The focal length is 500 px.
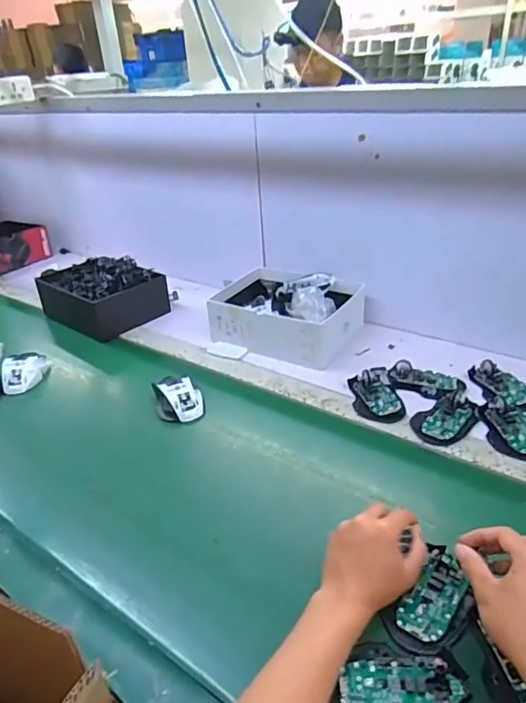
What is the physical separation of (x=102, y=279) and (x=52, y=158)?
618 millimetres

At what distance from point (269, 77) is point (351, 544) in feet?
5.68

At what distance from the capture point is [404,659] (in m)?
0.42

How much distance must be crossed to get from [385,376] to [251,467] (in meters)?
0.28

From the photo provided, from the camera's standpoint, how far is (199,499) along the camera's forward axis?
645 millimetres

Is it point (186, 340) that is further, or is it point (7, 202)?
point (7, 202)

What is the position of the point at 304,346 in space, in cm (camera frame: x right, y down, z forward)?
(7.0, -0.7, 84.9)

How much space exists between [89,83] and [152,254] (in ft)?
1.57

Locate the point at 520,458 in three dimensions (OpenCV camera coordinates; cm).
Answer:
(32.9, 13.8, 63.9)

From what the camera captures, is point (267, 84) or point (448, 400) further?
point (267, 84)

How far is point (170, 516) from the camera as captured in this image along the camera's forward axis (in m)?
0.62

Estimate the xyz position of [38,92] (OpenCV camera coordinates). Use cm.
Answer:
(-55.1, -63.2, 124.3)

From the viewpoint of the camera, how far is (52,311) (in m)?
1.07

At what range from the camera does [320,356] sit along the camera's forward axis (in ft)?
2.74

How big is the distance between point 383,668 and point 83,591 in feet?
1.01

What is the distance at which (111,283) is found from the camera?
1.01 meters

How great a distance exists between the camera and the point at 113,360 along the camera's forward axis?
0.95 metres

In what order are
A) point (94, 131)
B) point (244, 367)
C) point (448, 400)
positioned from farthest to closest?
point (94, 131), point (244, 367), point (448, 400)

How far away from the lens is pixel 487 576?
0.42m

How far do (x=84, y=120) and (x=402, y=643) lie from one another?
4.652 ft

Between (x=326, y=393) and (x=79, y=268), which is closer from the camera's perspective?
(x=326, y=393)

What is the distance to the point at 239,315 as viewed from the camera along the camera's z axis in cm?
90.1

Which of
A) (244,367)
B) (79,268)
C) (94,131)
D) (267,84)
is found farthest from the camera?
(267,84)
